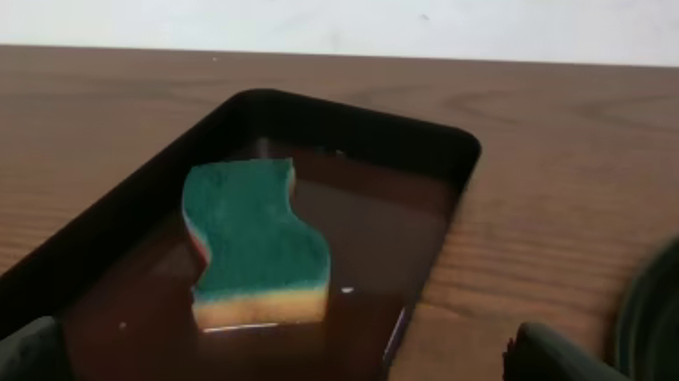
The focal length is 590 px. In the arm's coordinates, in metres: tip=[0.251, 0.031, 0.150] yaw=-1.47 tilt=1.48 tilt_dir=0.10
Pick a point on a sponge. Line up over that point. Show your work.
Sponge: pixel (257, 248)
Spot straight below the gripper: below the image
Gap right in the image ≈ -0.019 m
Gap up in the image ≈ 0.180 m
Image right, in the arm's axes = (cos(yaw), sin(yaw)) = (cos(-1.47), sin(-1.47)) = (0.101, -0.995)
Image up, in the arm's axes = (-sin(yaw), cos(yaw)) = (0.995, 0.101)
Move = gap right × image right + gap up × image up = -0.019 × (0.101, -0.995) + 0.180 × (0.995, 0.101) = (0.177, 0.037) m
New position = tip + move = (0.251, 0.031) + (0.177, 0.037) = (0.428, 0.068) m
Length of the move = √(0.177² + 0.037²) = 0.181 m
Lined up before moving (within 0.02 m)? 0.181 ≥ 0.02, so no
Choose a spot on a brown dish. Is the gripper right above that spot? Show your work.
Brown dish: pixel (448, 157)
Spot straight below the gripper: below the image
Gap right in the image ≈ 0.105 m
Gap up in the image ≈ 0.268 m
Image right, in the arm's axes = (cos(yaw), sin(yaw)) = (cos(-1.47), sin(-1.47)) = (0.101, -0.995)
Image up, in the arm's axes = (-sin(yaw), cos(yaw)) = (0.995, 0.101)
Move = gap right × image right + gap up × image up = 0.105 × (0.101, -0.995) + 0.268 × (0.995, 0.101) = (0.277, -0.077) m
New position = tip + move = (0.251, 0.031) + (0.277, -0.077) = (0.528, -0.046) m
Length of the move = √(0.277² + (-0.077)²) = 0.288 m
Lined up (within 0.02 m)? 0.288 ≥ 0.02, so no
